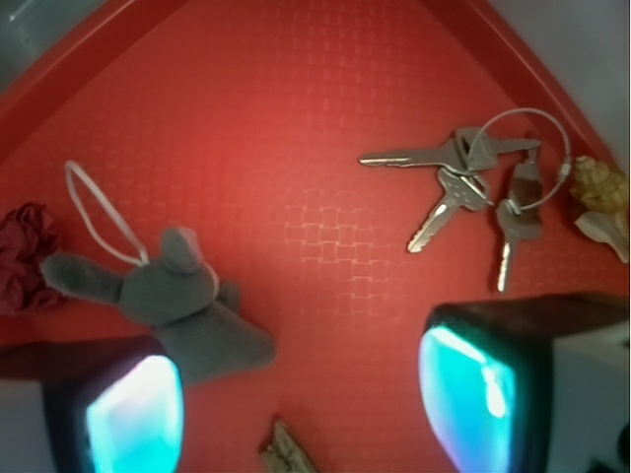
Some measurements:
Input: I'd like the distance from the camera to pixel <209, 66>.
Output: It's 0.155m away.
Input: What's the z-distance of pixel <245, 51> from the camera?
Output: 0.157m from the camera.
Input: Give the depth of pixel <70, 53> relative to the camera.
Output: 0.141m from the camera.
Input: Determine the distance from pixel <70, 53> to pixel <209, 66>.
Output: About 0.066m, straight-line.
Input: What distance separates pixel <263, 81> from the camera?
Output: It's roughly 0.157m from the lens.
